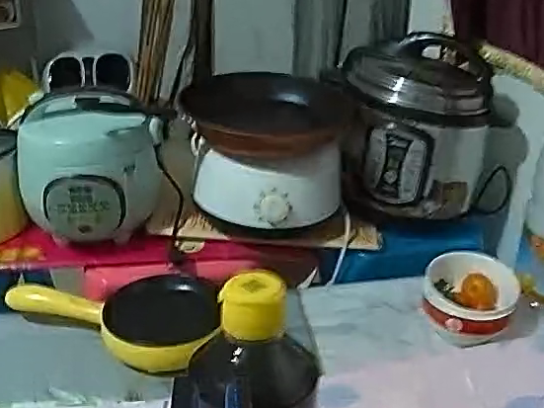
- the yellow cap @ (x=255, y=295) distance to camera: 12.2 inches
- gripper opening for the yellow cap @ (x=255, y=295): 1.3 inches
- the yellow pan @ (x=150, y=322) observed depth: 26.9 inches
